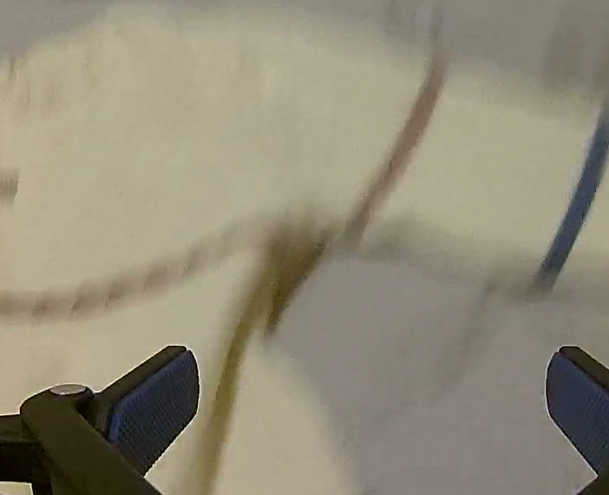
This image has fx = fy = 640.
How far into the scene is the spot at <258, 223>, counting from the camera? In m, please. 0.426 m
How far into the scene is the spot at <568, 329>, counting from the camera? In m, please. 0.370 m
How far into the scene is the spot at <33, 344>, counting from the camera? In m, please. 0.433 m
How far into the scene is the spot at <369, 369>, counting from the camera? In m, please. 0.380 m
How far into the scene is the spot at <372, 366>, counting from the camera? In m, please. 0.381 m
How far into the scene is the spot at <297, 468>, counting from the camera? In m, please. 0.356 m
